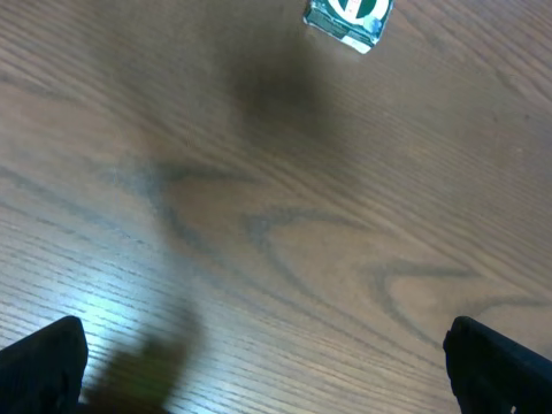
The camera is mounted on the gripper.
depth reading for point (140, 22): 27.1 centimetres
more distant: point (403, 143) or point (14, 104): Point (403, 143)
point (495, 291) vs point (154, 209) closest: Point (154, 209)
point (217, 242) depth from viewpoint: 27.7 centimetres
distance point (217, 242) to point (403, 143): 18.1 centimetres
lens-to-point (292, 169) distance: 29.8 centimetres
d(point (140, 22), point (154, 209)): 13.9 centimetres
